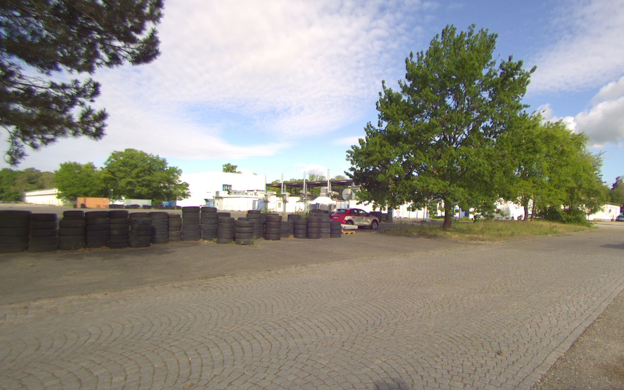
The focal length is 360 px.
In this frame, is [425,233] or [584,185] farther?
[584,185]

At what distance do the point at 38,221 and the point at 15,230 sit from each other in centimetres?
60

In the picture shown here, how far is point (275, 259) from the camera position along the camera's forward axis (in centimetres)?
922

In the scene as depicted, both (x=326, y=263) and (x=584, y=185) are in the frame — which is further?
(x=584, y=185)

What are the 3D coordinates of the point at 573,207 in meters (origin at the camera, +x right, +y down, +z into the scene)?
(28.16, 1.27, 37.18)

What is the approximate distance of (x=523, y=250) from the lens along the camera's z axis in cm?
1266

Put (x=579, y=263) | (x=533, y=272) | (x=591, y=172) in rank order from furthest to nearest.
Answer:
(x=591, y=172) > (x=579, y=263) > (x=533, y=272)

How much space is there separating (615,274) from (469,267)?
3.22m

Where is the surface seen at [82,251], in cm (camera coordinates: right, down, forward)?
(-632, 149, 1011)

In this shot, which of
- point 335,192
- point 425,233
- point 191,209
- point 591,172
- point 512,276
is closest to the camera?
point 512,276

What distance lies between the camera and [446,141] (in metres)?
21.2

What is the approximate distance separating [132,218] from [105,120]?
4.77 meters

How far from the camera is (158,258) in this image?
29.7ft

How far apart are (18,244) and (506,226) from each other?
2532cm

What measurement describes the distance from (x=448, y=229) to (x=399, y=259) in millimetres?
10990

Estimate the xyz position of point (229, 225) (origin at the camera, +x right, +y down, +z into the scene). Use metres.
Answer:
(-3.07, 1.10, 13.48)

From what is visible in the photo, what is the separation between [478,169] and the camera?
17.5 metres

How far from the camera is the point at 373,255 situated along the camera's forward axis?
10.8 meters

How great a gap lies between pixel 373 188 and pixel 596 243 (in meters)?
11.6

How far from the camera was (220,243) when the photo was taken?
39.7 ft

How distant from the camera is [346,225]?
2131 cm

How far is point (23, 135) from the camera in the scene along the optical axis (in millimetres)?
7646

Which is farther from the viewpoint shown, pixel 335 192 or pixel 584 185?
pixel 335 192
